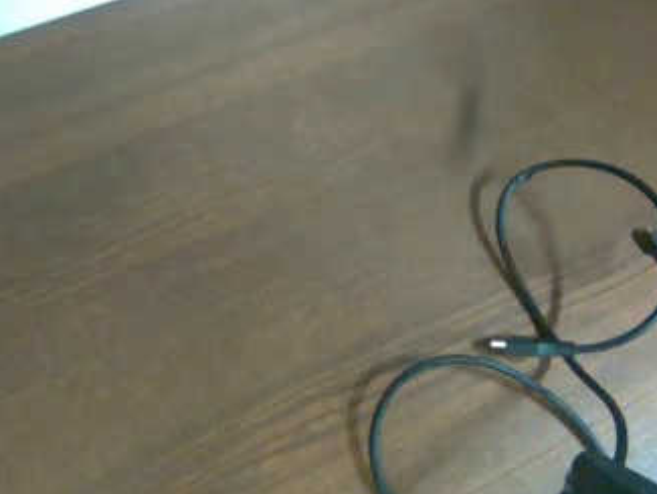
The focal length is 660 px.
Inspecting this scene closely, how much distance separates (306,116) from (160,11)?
0.17 m

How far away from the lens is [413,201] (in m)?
0.51

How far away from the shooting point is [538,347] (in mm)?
466

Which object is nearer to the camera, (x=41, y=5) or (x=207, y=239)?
(x=207, y=239)

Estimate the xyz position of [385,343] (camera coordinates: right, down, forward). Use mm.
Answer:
(37, 66, 455)

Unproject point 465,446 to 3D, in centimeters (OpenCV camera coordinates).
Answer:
(8.7, 12.7, 43.0)

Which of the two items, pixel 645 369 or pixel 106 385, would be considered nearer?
pixel 106 385

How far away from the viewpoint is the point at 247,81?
546mm

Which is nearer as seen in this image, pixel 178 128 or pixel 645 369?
pixel 645 369

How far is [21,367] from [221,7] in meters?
0.36

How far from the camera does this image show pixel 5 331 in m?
0.42

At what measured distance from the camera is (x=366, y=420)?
1.405 ft

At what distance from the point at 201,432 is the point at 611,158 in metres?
0.39

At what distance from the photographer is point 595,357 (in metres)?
0.47

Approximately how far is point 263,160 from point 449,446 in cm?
24.7

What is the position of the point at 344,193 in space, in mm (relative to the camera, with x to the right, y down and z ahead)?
(11, -41, 507)

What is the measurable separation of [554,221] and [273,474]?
285mm

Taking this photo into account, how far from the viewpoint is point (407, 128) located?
1.784ft

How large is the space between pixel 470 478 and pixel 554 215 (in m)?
0.21

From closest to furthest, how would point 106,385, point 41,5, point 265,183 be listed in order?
point 106,385, point 265,183, point 41,5

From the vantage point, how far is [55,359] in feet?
1.37

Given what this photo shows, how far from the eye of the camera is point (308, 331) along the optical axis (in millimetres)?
451

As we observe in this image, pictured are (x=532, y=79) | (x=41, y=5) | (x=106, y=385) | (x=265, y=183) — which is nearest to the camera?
(x=106, y=385)
